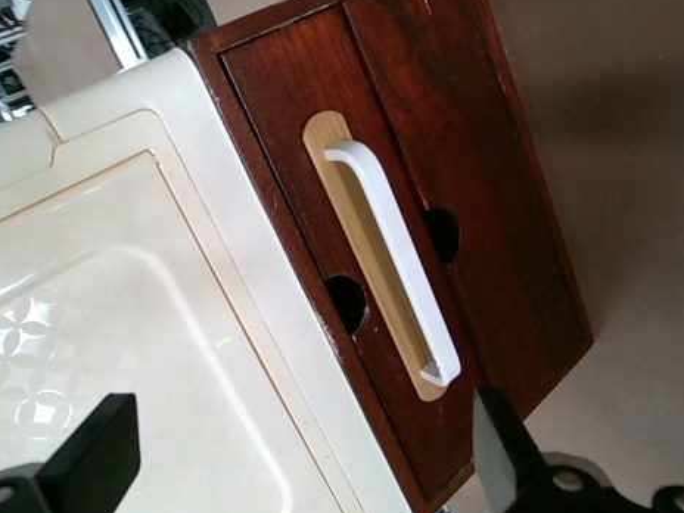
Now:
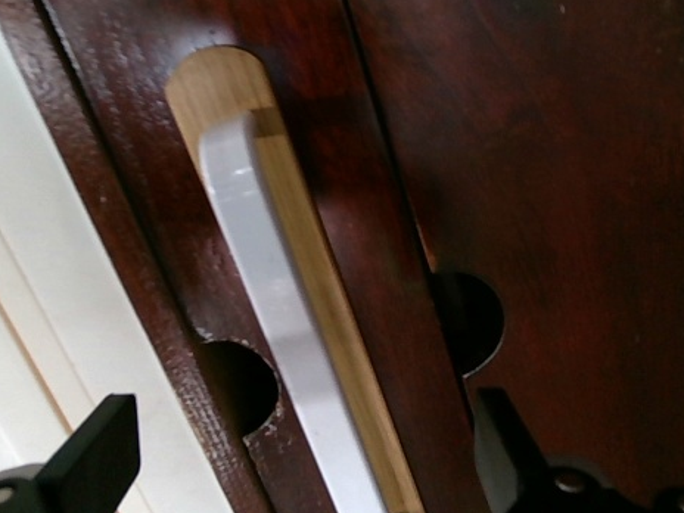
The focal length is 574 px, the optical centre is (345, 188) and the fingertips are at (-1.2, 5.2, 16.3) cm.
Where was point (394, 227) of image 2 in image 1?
[407, 190]
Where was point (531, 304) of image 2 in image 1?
[468, 219]
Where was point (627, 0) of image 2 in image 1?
[474, 71]
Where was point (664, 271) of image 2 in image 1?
[513, 191]
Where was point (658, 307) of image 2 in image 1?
[514, 209]
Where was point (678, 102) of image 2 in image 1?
[500, 112]
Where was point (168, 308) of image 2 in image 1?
[309, 261]
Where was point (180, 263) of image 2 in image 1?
[313, 233]
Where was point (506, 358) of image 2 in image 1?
[464, 251]
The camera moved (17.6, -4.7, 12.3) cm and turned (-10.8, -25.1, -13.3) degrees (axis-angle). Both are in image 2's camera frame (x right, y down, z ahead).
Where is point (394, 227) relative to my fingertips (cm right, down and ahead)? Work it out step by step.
Same point in image 1: (407, 190)
Lens distortion: small
With the camera's turn undone = (407, 190) rotated by (10.8, 25.1, 13.3) degrees = (707, 121)
Shift in x = 707 - 394 = 313 px
Pixels from centre = 707 - 345 = 362 px
Depth = (focal length * move right - pixels from centre * move ahead) / shift = (574 * 17.6 - 362 * 12.3) / 313 = (10102.4 - 4452.6) / 313 = 5649.8 / 313 = 18.1 cm
Right of the camera = (x - centre x) * depth / focal length = (394 - 345) * 18.1 / 574 = 1.5 cm
Down from the camera = (y - centre y) * depth / focal length = (227 - 188) * 18.1 / 574 = 1.2 cm
From the fingertips = (right, down, depth) - fingertips = (1.5, 1.2, 18.1) - (-1.2, 5.2, 16.3) = (2.7, -4.0, 1.8) cm
Between the fingers? no
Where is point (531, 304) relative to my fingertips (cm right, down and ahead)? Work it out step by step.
Same point in image 1: (468, 219)
Lens distortion: small
With the camera's turn undone = (468, 219) rotated by (10.8, 25.1, 13.3) degrees = (780, 172)
Shift in x = 780 - 531 = 249 px
Pixels from centre = 780 - 345 = 435 px
Depth = (focal length * move right - pixels from centre * move ahead) / shift = (574 * 17.6 - 435 * 12.3) / 249 = (10102.4 - 5350.5) / 249 = 4751.9 / 249 = 19.1 cm
Right of the camera = (x - centre x) * depth / focal length = (531 - 345) * 19.1 / 574 = 6.2 cm
Down from the camera = (y - centre y) * depth / focal length = (304 - 188) * 19.1 / 574 = 3.9 cm
From the fingertips = (right, down, depth) - fingertips = (6.2, 3.9, 19.1) - (-1.2, 5.2, 16.3) = (7.4, -1.3, 2.8) cm
Between the fingers? no
